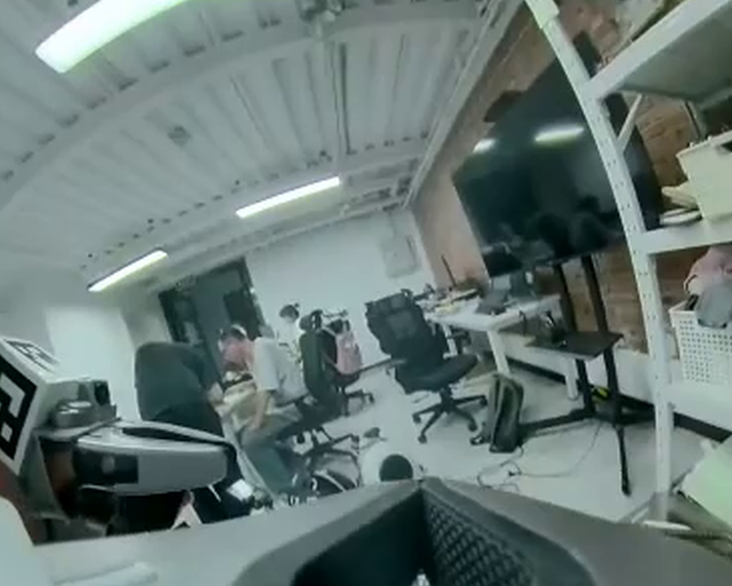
Which of the spot at (612, 131) or the spot at (426, 195) is the shorter distance from the camera?
Answer:
the spot at (612, 131)
Which of the spot at (652, 502) or the spot at (532, 127) is the shorter distance from the camera?
Answer:
the spot at (652, 502)
Which of the spot at (462, 310) or the spot at (329, 195) is the shorter distance from the camera?
Answer:
the spot at (462, 310)
How long would a straight line from the spot at (652, 502) to the spot at (410, 330) be?
Answer:
around 2.07 metres
Report the depth value at the spot at (410, 330).
Answer:
around 2.52 metres
How much distance lies between the spot at (329, 195) and the spot at (612, 131), point to point?
Answer:
around 3.93 metres
